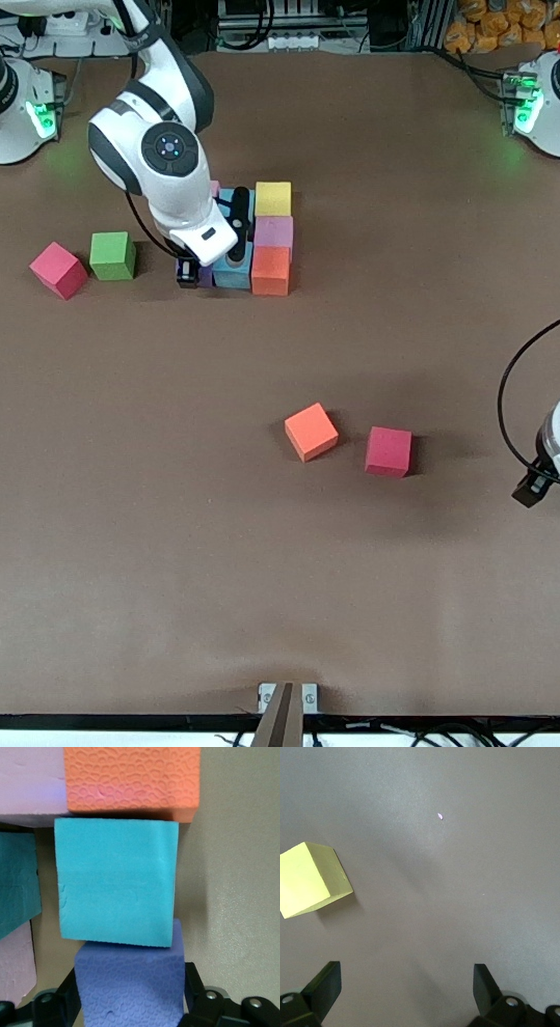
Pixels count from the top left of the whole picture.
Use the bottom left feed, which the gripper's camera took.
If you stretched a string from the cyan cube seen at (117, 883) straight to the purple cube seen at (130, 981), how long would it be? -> 56 mm
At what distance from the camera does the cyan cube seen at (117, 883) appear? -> 107 mm
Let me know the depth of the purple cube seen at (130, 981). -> 123 mm
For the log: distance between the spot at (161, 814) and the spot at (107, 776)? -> 30 mm
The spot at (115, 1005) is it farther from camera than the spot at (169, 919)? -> yes
